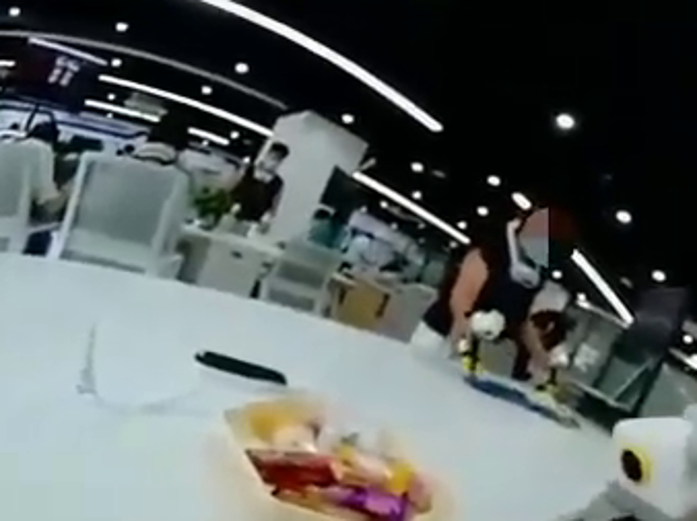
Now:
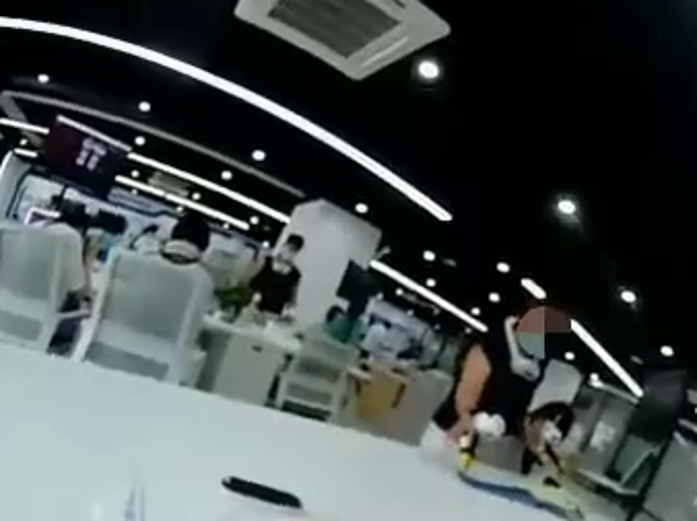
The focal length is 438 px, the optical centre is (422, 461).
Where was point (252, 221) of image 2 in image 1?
[232, 136]
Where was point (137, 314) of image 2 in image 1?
[111, 215]
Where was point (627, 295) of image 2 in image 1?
[623, 214]
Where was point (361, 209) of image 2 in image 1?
[348, 119]
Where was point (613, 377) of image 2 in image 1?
[601, 299]
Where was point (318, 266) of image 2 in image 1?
[301, 176]
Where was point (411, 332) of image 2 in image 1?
[394, 246]
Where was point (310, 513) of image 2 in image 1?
[298, 389]
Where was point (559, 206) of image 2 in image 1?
[558, 120]
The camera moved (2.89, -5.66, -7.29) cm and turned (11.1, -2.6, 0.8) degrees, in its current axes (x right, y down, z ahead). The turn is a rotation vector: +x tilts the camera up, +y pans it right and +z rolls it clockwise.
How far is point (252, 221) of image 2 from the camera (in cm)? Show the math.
In image 1: (232, 136)
Lens distortion: too large to triangulate
Depth by eye ≈ 516.4 cm
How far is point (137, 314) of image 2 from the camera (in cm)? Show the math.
In image 1: (111, 215)
Lens distortion: too large to triangulate
Depth by eye ≈ 138.9 cm
